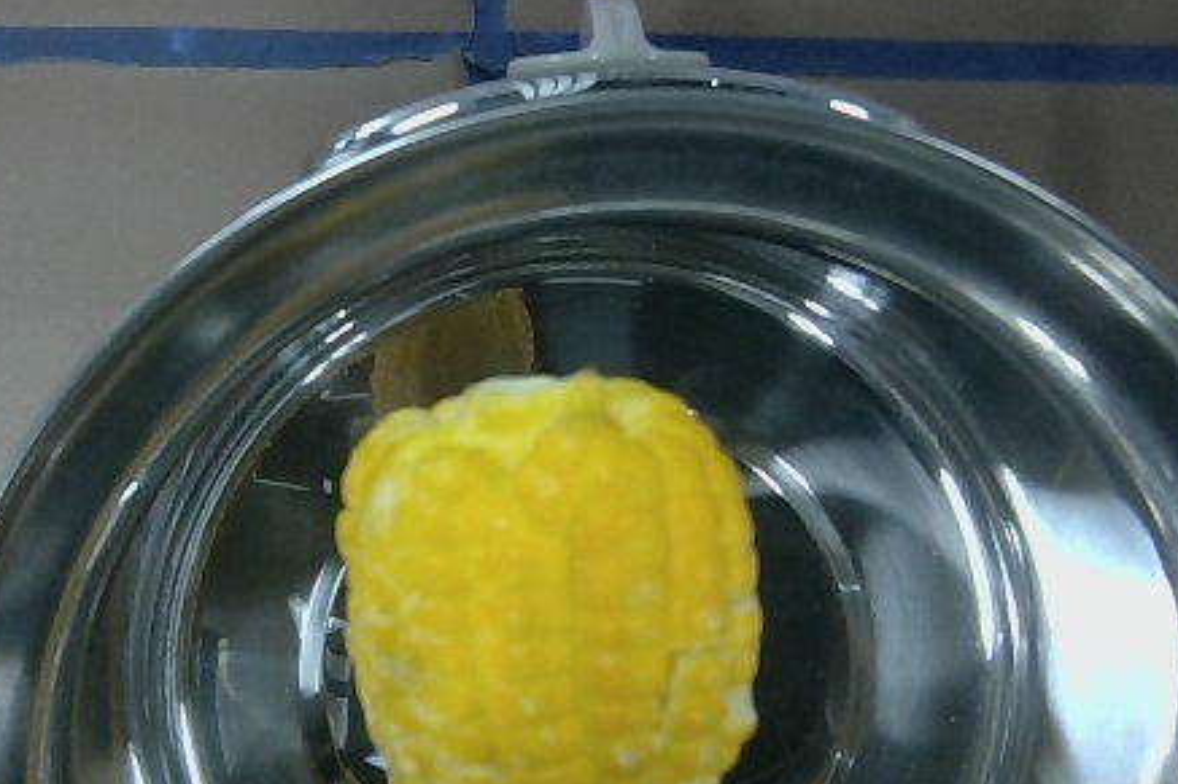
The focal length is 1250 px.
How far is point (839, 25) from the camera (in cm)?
31.2
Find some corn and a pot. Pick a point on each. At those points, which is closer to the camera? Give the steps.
Corn: pixel (548, 537), depth ≈ 14.6 cm
Pot: pixel (1020, 766), depth ≈ 25.0 cm
Compare the depths: 14.6 < 25.0
Closer: corn
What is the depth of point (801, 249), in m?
0.208
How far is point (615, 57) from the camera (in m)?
0.285
